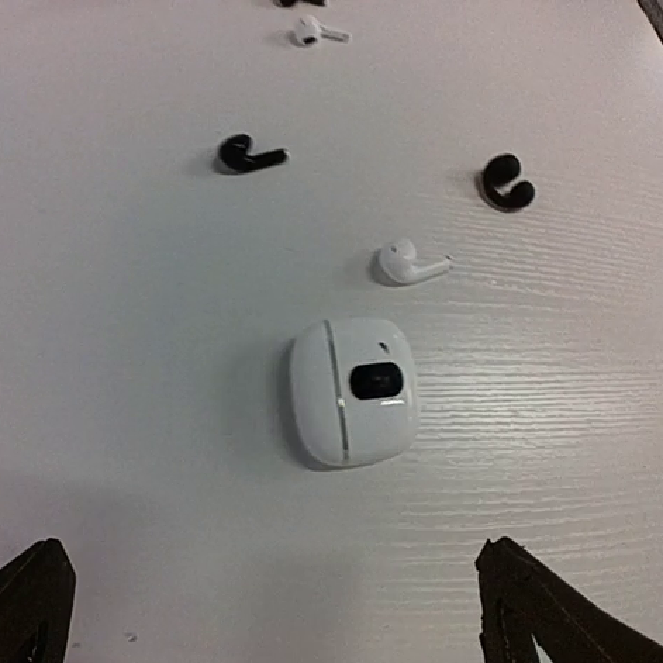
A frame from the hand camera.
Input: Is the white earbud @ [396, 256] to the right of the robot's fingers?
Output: yes
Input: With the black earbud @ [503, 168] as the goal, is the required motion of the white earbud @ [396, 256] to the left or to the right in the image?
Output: right
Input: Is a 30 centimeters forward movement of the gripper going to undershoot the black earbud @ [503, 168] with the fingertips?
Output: no
